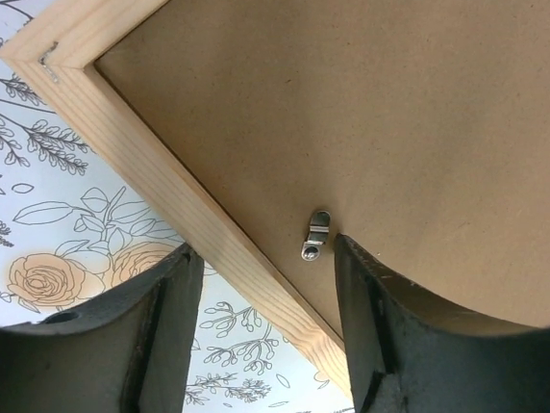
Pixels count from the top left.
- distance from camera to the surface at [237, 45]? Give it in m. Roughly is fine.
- 0.11 meters
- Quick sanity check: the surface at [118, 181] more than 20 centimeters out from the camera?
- nope
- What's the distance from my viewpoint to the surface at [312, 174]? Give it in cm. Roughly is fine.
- 14 centimeters
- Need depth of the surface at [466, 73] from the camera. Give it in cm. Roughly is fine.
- 13 centimeters
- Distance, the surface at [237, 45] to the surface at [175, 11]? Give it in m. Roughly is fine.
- 0.02 meters
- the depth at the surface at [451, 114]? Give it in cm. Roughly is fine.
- 14 centimeters
